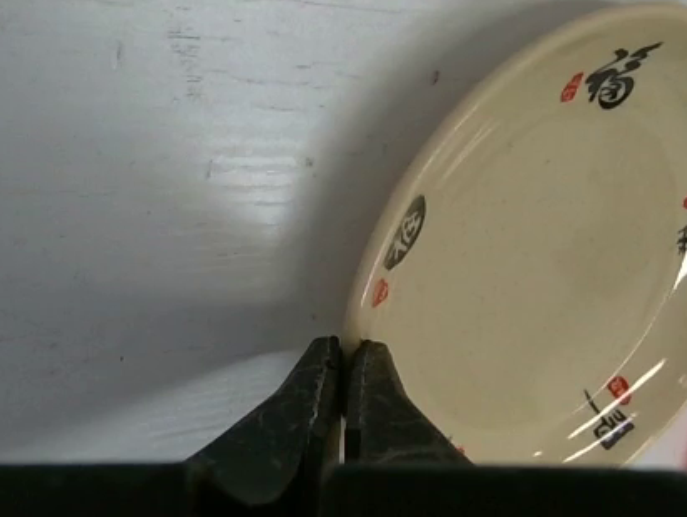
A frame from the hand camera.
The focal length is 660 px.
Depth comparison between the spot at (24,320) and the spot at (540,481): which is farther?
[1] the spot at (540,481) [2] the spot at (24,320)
[2] the spot at (24,320)
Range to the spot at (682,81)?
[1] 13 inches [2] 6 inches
[2] 6 inches
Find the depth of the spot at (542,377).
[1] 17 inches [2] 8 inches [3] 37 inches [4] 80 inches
[2] 8 inches
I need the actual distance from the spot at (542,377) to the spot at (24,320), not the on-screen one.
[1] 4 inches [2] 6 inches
[2] 6 inches
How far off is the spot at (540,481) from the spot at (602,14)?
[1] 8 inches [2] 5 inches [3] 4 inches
[2] 5 inches
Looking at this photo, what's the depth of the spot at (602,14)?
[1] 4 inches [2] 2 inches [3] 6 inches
[3] 6 inches
